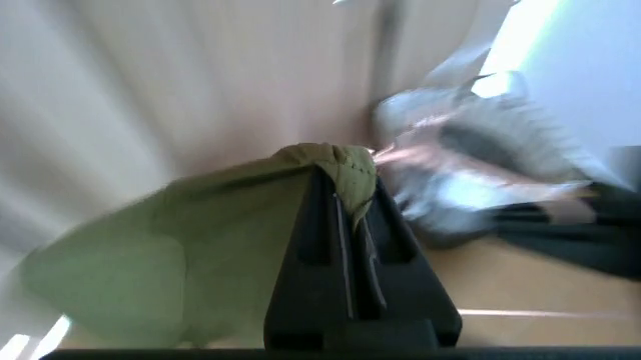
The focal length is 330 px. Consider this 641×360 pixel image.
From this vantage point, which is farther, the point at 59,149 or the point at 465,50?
the point at 465,50

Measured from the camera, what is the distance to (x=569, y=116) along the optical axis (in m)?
1.225

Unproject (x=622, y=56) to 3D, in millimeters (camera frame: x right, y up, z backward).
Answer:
(941, 382, -1006)

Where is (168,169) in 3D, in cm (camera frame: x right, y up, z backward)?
(-36.7, 2.7, -80.9)

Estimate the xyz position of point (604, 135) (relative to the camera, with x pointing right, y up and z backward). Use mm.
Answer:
(1016, 159, -1151)

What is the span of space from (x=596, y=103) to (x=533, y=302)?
2.357ft

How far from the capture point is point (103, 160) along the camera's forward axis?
73.6 cm

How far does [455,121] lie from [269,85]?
63.1cm

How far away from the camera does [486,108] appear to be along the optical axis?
39.69 inches

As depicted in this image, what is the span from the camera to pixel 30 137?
2.068ft

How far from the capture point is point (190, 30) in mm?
635

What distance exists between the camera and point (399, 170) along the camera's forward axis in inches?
33.66

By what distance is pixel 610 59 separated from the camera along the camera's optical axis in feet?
3.393

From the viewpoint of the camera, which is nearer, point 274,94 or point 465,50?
point 274,94

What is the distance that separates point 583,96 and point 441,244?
2.401ft

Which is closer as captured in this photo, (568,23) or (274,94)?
(274,94)

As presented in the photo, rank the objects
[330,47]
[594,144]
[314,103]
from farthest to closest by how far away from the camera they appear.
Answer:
1. [594,144]
2. [314,103]
3. [330,47]

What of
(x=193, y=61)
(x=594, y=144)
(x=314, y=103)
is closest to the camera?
(x=193, y=61)

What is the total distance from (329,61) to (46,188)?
2.388 feet

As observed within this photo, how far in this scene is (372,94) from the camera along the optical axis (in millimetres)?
1086

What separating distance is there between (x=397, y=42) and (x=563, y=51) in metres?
0.653

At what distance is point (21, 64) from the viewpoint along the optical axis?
1.652 ft

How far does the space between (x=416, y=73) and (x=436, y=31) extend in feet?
0.488
